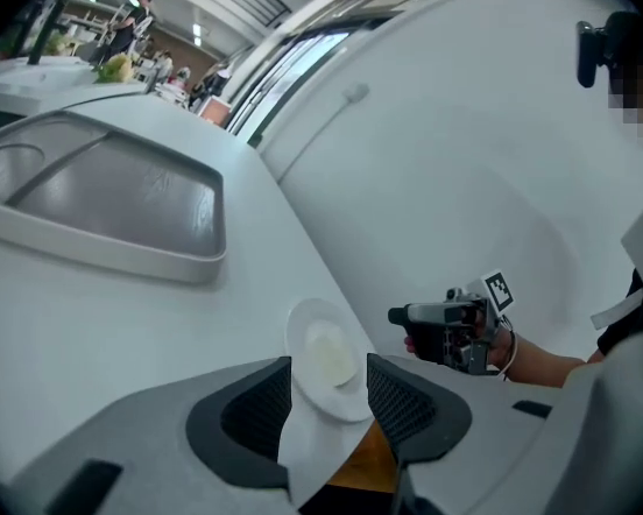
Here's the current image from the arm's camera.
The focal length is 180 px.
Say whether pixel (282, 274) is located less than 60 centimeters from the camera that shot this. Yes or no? yes
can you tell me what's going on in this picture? a gripper with dark jaws is held over a white table with a small white plate and a large tray on it, while someone's arm holds another device off to the right.
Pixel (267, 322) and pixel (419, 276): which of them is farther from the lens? pixel (419, 276)
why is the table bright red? the table isn't red, it's white.
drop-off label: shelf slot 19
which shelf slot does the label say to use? it says to use shelf slot 19.
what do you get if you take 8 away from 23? 15
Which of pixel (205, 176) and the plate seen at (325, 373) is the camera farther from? pixel (205, 176)
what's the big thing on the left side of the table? a grey tray
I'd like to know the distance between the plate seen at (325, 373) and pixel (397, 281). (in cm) 32.8
